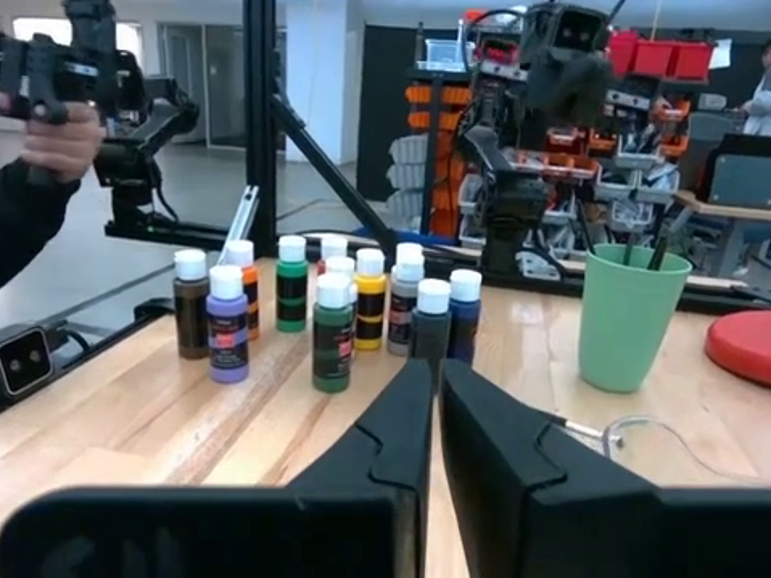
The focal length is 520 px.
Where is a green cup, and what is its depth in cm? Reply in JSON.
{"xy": [630, 293], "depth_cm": 43.7}
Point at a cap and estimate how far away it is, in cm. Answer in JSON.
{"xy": [433, 289], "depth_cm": 42.6}
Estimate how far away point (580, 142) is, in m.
2.148
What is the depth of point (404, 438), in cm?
7.0
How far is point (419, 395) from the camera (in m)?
0.086
